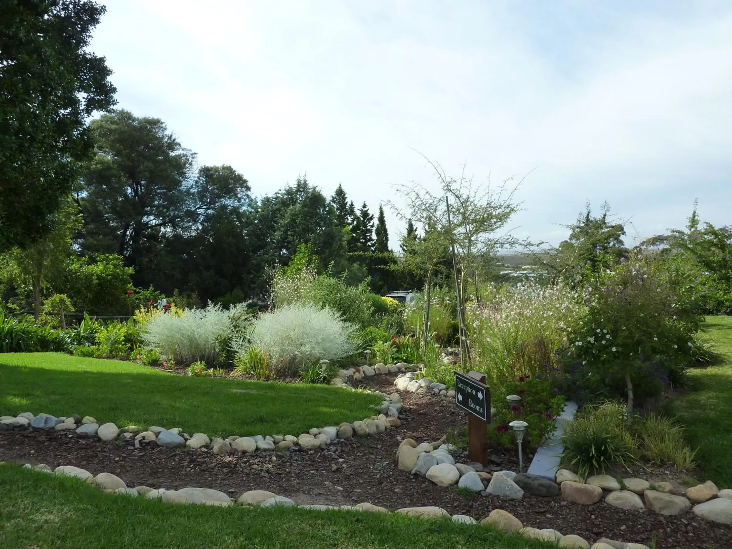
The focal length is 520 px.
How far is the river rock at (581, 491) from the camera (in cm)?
334.4
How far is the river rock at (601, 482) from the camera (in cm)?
343.8
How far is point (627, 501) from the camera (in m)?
3.25
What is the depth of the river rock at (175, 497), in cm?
302.7
